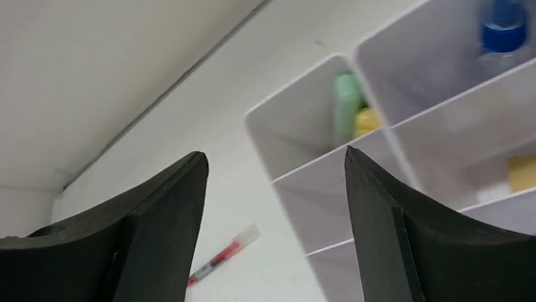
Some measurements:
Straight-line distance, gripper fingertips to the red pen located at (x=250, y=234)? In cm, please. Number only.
30.7
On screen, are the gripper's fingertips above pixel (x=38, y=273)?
yes
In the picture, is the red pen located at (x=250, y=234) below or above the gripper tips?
below
